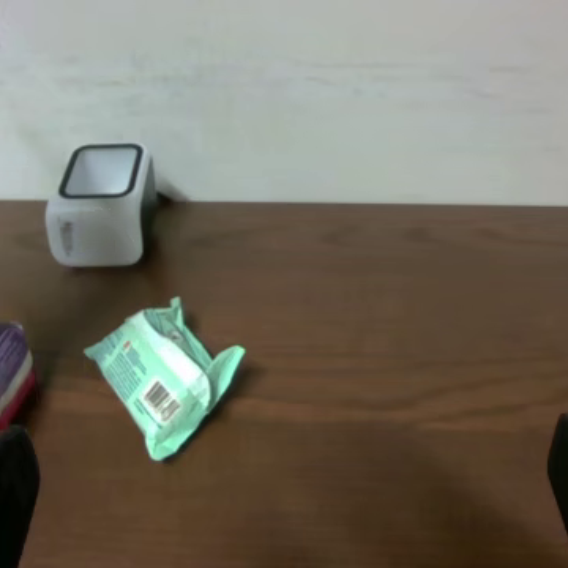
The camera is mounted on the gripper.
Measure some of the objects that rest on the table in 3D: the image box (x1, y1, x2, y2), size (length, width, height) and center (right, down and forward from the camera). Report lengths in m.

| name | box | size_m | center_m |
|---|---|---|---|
| light green packet | [85, 298, 245, 461] | [0.104, 0.070, 0.041] | [-0.076, 0.056, 0.333] |

